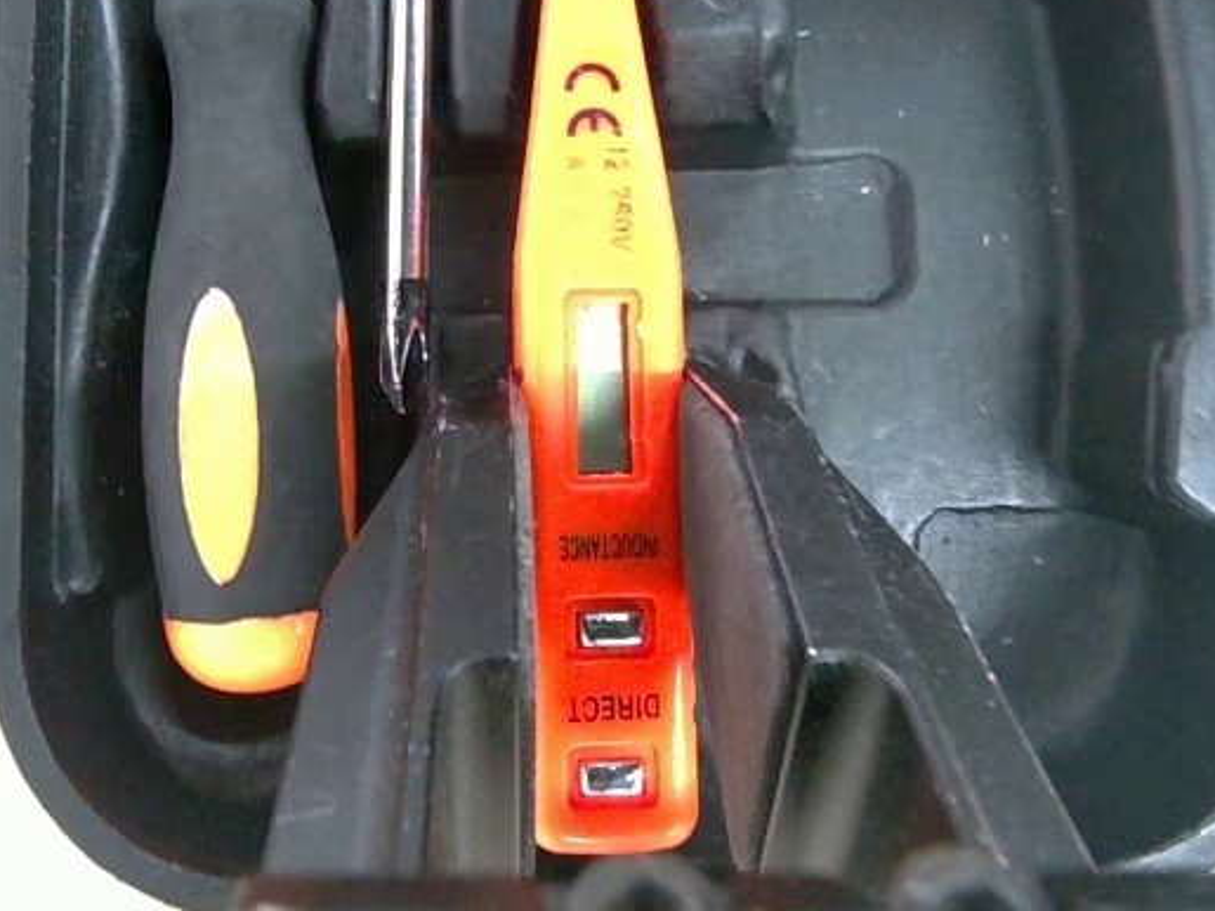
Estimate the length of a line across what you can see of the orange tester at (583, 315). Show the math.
Actual span ≈ 1.7 cm
Opposite edges: (516, 318), (683, 313)
Apparent span = √((683 - 516)² + (318 - 313)²) = 167 px
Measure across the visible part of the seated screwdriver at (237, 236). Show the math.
Actual span ≈ 1.9 cm
Opposite edges: (159, 236), (331, 236)
Apparent span = 331 - 159 = 172 px
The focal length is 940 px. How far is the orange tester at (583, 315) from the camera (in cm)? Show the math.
Distance from the camera = focal length · actual span / apparent span = 940 · 1.7 / 167 = 9.6 cm
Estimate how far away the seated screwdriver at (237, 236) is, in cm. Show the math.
Distance from the camera = focal length · actual span / apparent span = 940 · 1.9 / 172 = 10.4 cm
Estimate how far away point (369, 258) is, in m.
0.11
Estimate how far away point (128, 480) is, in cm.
11.0
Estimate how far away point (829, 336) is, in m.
0.12
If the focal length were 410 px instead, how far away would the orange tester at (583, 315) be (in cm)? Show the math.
Distance from the camera = focal length · actual span / apparent span = 410 · 1.7 / 167 = 4.2 cm
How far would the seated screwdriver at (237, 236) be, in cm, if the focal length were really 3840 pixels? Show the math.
Distance from the camera = focal length · actual span / apparent span = 3840 · 1.9 / 172 = 42.4 cm
